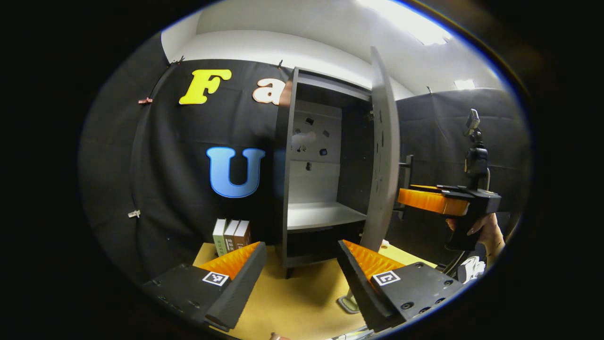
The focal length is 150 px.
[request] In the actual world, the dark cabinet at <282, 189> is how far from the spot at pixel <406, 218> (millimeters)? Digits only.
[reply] 1147
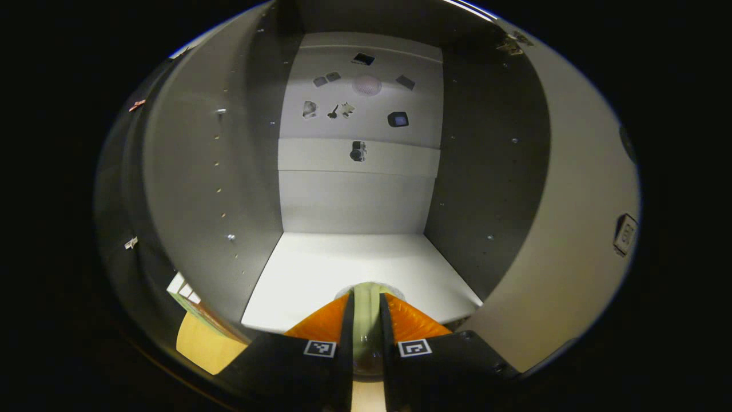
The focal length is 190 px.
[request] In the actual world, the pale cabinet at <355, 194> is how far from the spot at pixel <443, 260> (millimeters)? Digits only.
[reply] 248
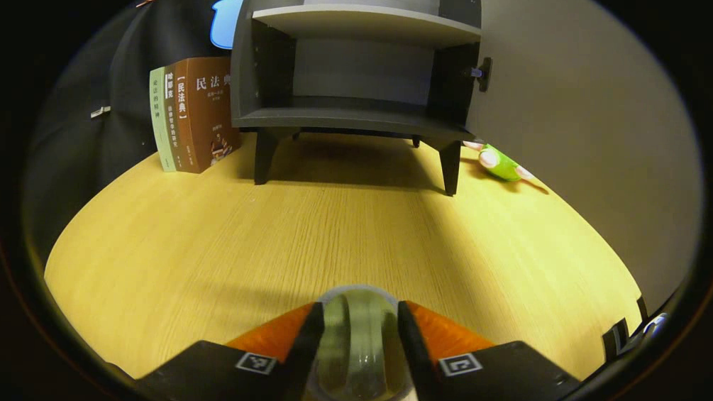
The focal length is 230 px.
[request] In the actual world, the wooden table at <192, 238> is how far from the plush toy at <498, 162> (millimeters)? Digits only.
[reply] 553
